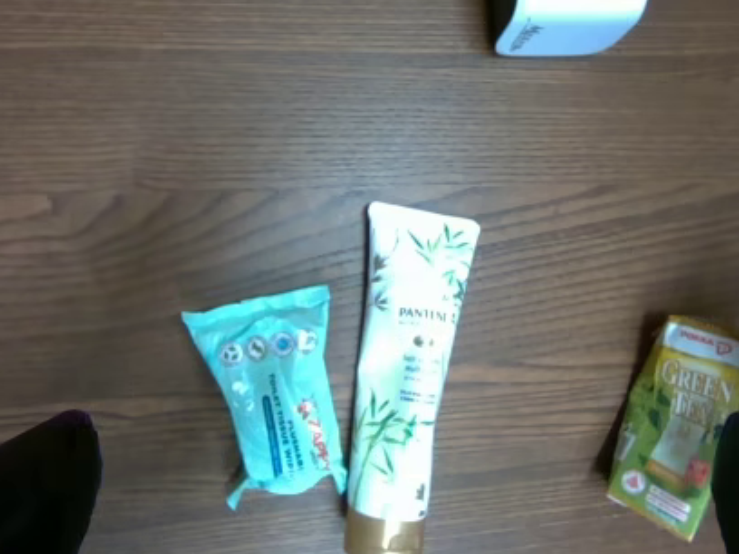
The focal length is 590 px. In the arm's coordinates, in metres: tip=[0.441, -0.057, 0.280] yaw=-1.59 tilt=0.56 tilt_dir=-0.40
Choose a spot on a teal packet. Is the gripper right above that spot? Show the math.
Teal packet: at (259, 335)
Spot straight below the gripper: (294, 318)
Offset right in the picture ≈ -0.020 m
Offset up in the picture ≈ -0.010 m
Picture right, in the arm's axes = (cos(yaw), sin(yaw)) = (cos(-1.59), sin(-1.59)) = (-0.019, -1.000)
Picture up, in the arm's axes = (-sin(yaw), cos(yaw)) = (1.000, -0.019)
Move = offset right × picture right + offset up × picture up = -0.020 × (-0.019, -1.000) + (-0.010) × (1.000, -0.019) = (-0.010, 0.020) m
Target = tip + move = (0.441, -0.057) + (-0.010, 0.020) = (0.431, -0.037) m
Distance to move = √((-0.010)² + 0.020²) = 0.022 m
Lined up (within 0.02 m)? 0.022 ≥ 0.02, so no
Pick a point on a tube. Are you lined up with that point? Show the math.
Tube: at (421, 241)
Spot straight below the gripper: (294, 318)
Offset right in the picture ≈ 0.079 m
Offset up in the picture ≈ 0.048 m
Picture right, in the arm's axes = (cos(yaw), sin(yaw)) = (cos(-1.59), sin(-1.59)) = (-0.019, -1.000)
Picture up, in the arm's axes = (-sin(yaw), cos(yaw)) = (1.000, -0.019)
Move = offset right × picture right + offset up × picture up = 0.079 × (-0.019, -1.000) + 0.048 × (1.000, -0.019) = (0.046, -0.080) m
Target = tip + move = (0.441, -0.057) + (0.046, -0.080) = (0.487, -0.137) m
Distance to move = √(0.046² + (-0.080)²) = 0.092 m
Lined up (within 0.02 m)? 0.092 ≥ 0.02, so no
